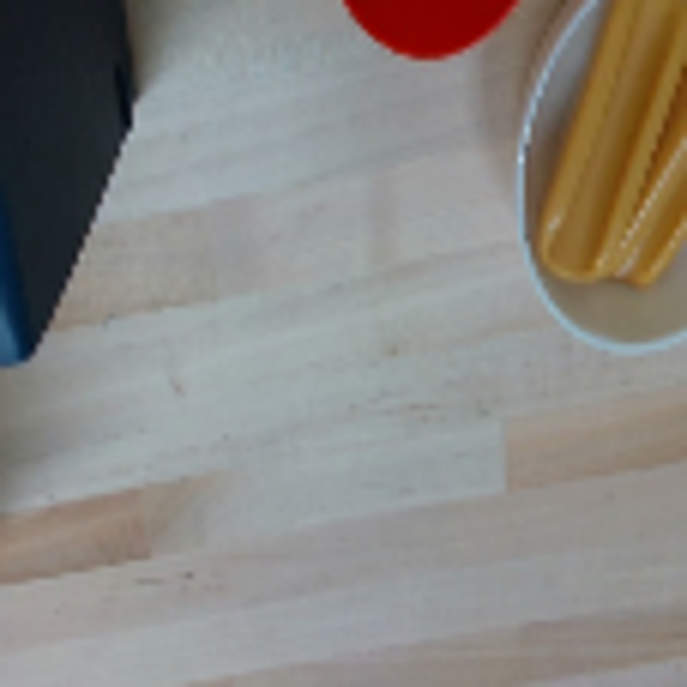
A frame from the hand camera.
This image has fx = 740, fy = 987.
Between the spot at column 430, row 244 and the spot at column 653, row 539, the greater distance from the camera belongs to the spot at column 653, row 539.
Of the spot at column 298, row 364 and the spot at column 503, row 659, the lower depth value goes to the spot at column 298, row 364.
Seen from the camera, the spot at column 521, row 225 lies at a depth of 11.4 inches.
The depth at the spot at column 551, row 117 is 12.3 inches.
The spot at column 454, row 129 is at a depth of 12.9 inches.
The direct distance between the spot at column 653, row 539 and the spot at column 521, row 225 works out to 7.7 inches.
